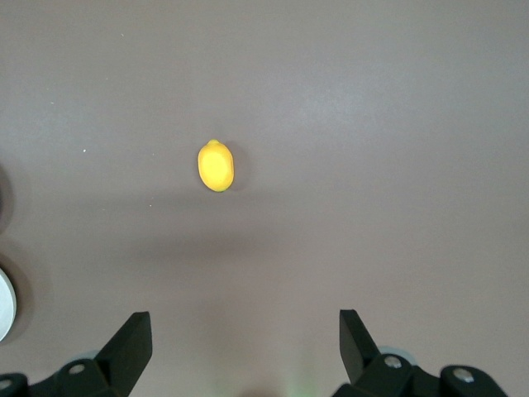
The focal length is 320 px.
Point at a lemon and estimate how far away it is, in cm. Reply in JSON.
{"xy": [216, 159], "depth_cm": 53.7}
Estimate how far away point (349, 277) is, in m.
0.626
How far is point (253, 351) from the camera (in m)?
0.663
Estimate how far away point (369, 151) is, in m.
0.580
